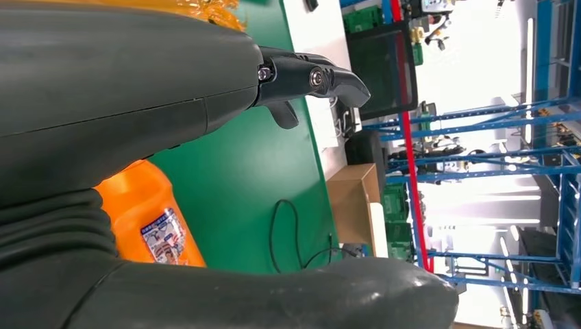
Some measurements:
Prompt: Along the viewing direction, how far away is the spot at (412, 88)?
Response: 1.46 m

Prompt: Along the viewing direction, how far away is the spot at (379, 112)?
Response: 1.51 m

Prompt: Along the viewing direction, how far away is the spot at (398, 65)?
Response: 1.46 m

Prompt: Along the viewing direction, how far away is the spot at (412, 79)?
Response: 1.45 m

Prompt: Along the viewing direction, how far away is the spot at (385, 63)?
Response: 1.47 m

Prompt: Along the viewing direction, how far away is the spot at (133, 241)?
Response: 0.29 m

